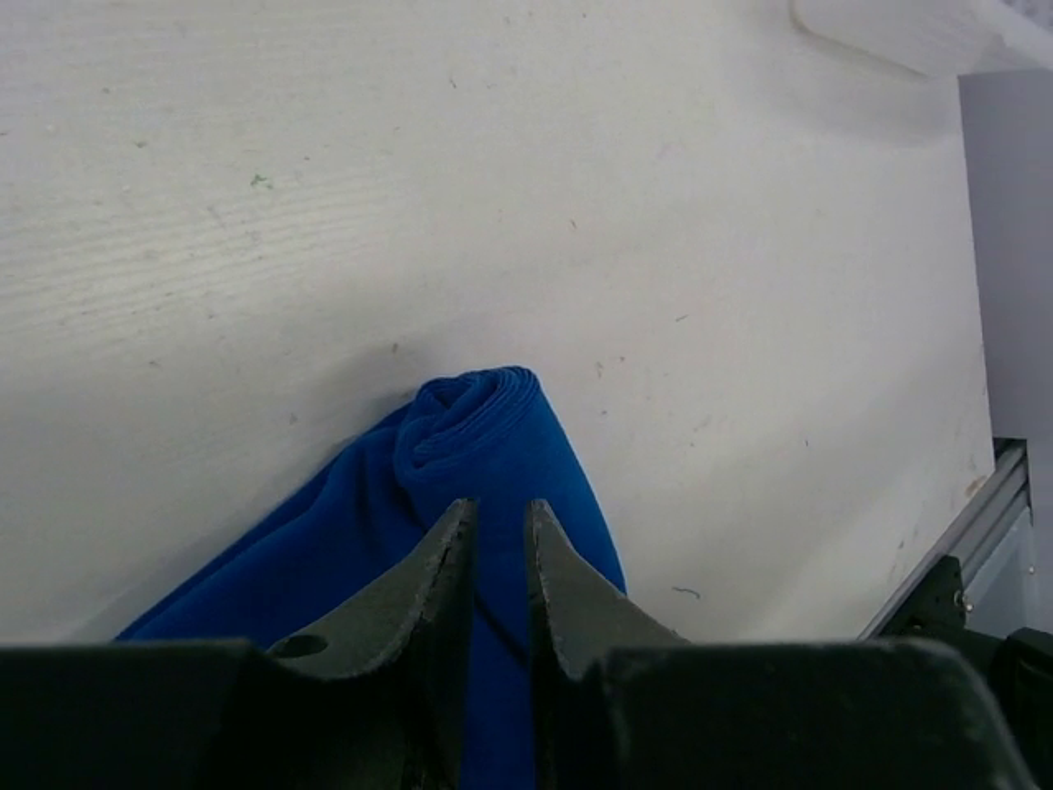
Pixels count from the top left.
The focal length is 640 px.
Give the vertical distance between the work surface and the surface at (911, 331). 0.0 in
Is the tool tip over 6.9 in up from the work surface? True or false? false
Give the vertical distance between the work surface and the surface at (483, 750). 0.8 in
